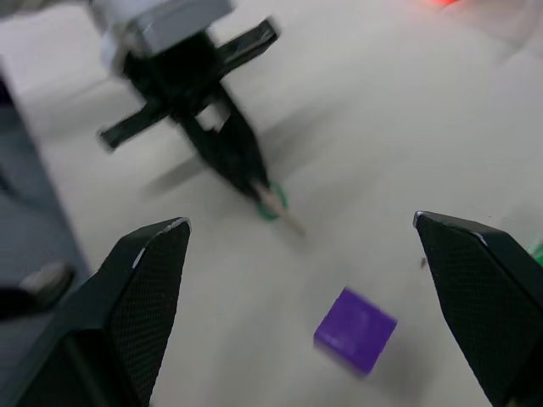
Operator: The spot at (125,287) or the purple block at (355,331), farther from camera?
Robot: purple block at (355,331)
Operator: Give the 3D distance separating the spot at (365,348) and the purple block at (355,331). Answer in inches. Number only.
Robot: 0.3
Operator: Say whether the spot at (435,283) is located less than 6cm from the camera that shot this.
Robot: no
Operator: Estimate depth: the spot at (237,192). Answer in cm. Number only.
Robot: 22.7
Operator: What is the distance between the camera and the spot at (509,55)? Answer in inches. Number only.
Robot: 12.5
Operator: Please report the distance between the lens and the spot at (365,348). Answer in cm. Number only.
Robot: 14.6
